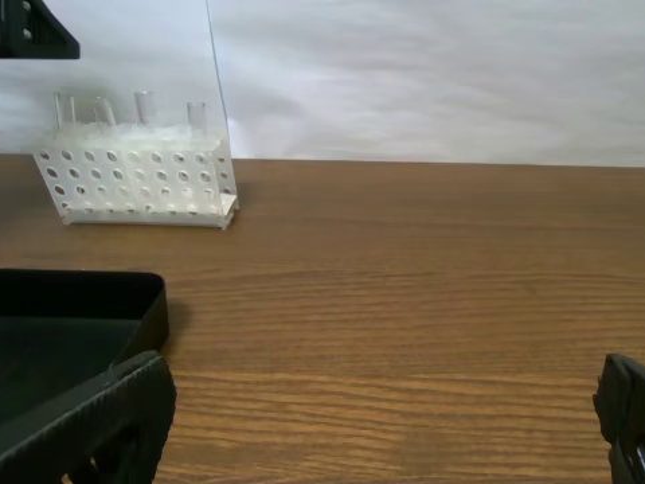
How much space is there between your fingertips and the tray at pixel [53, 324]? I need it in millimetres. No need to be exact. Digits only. 351
